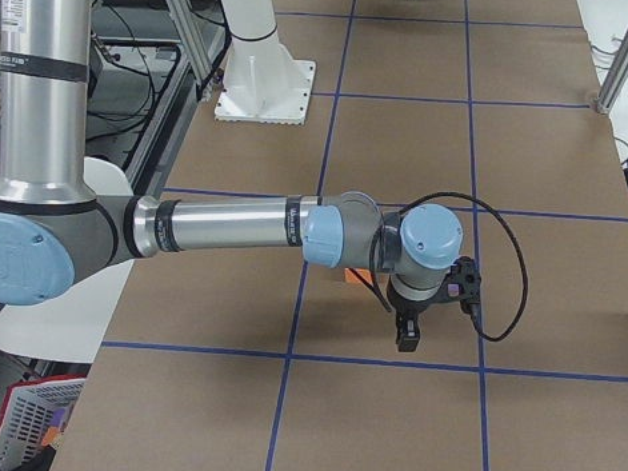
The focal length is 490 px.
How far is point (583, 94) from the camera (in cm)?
148.0
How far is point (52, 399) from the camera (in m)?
1.70
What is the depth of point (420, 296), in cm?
68.4
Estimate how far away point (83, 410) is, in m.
0.96
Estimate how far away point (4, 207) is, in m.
0.56
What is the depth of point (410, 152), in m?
1.34
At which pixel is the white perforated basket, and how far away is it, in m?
(30, 406), 1.642 m
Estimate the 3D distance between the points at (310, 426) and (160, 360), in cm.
34.1
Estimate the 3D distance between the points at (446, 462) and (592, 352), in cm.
38.2
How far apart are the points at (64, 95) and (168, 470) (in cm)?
68.6
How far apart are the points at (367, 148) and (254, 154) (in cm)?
30.9
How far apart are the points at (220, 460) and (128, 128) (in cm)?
195.8
